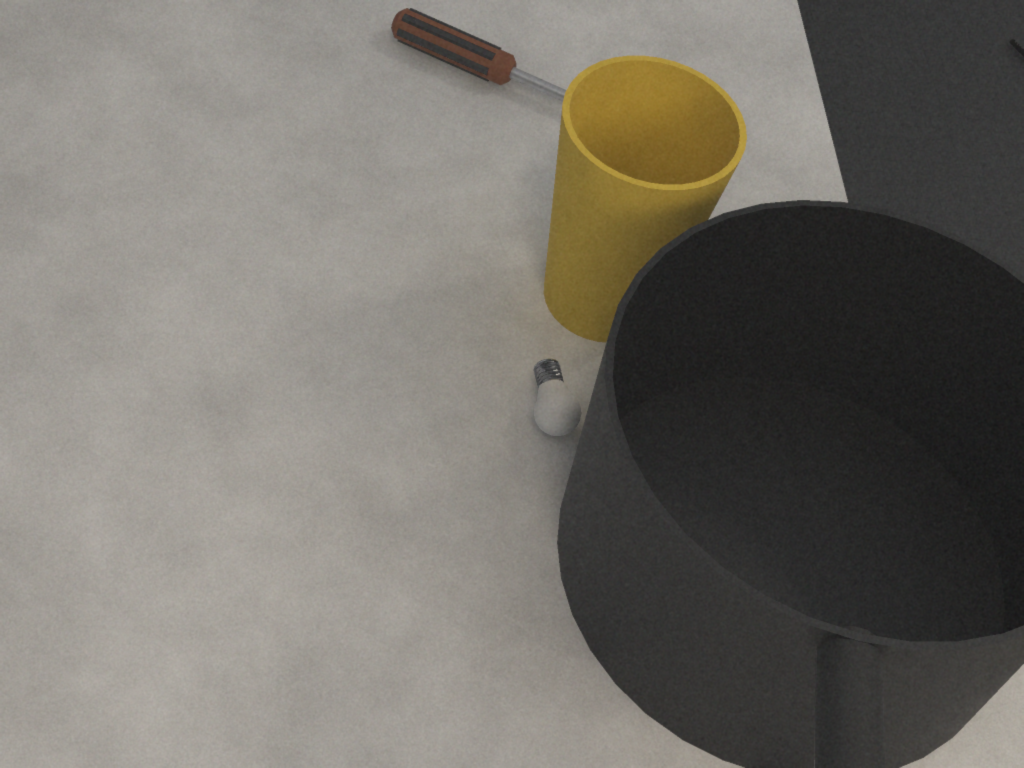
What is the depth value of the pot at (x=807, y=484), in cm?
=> Approximately 71.3 cm
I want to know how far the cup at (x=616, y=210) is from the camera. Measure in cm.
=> Approximately 66.8 cm
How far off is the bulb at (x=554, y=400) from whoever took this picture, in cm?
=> Approximately 70.0 cm
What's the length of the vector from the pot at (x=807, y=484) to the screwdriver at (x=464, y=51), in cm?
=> Approximately 28.4 cm
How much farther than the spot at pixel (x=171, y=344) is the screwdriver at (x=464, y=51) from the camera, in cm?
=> Approximately 11.7 cm
